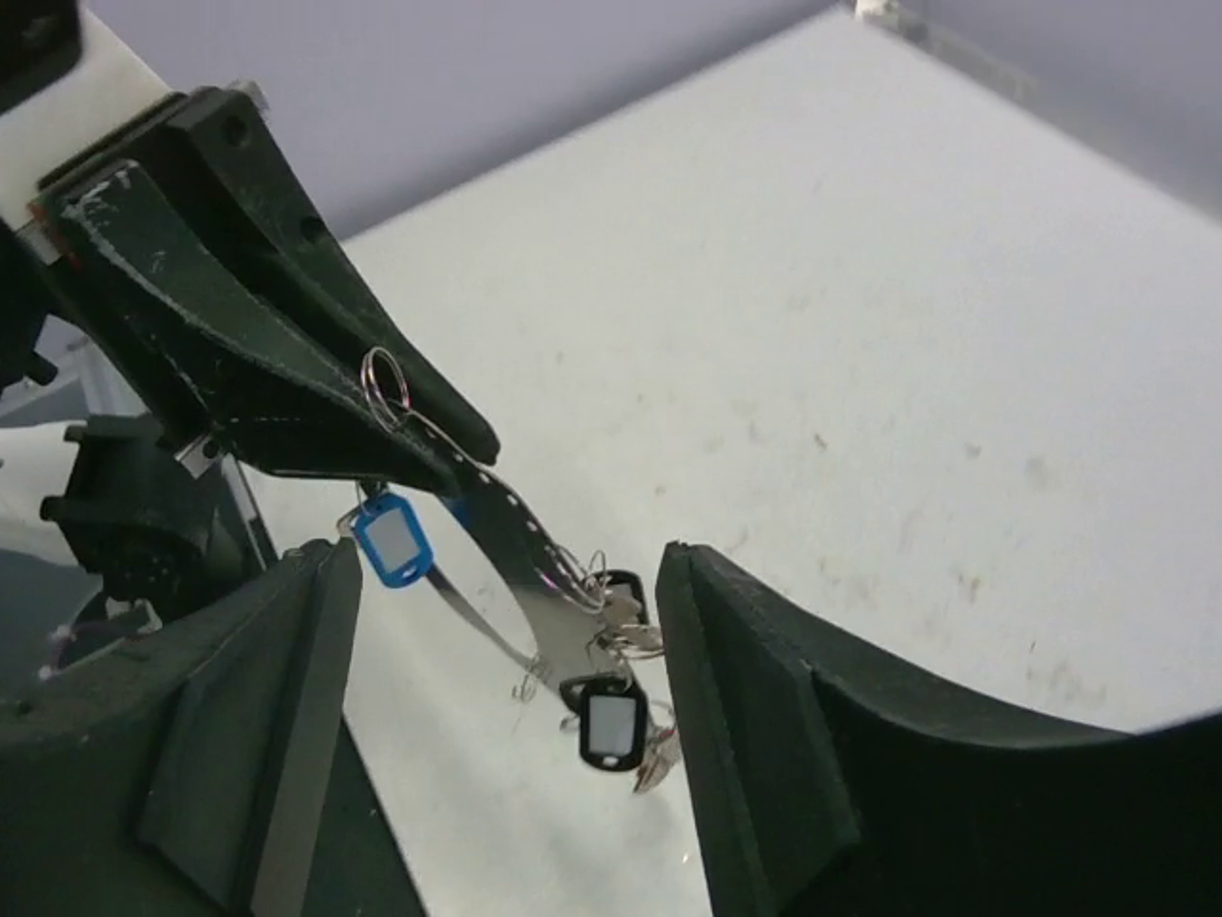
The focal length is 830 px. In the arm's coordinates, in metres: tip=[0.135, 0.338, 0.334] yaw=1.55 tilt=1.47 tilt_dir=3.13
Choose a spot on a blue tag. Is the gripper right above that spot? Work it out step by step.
Blue tag: pixel (384, 526)
Going straight down, the gripper lands at: (619, 859)
Offset right in the image ≈ -0.063 m
Offset up in the image ≈ 0.074 m
Image right, in the arm's axes = (cos(yaw), sin(yaw)) = (cos(1.55), sin(1.55)) = (0.021, 1.000)
Image up, in the arm's axes = (-sin(yaw), cos(yaw)) = (-1.000, 0.021)
Move = offset right × image right + offset up × image up = -0.063 × (0.021, 1.000) + 0.074 × (-1.000, 0.021) = (-0.075, -0.061) m
New position = tip + move = (0.135, 0.338) + (-0.075, -0.061) = (0.060, 0.277) m
Length of the move = √((-0.075)² + (-0.061)²) = 0.097 m
Lined up (within 0.02 m)? 0.097 ≥ 0.02, so no
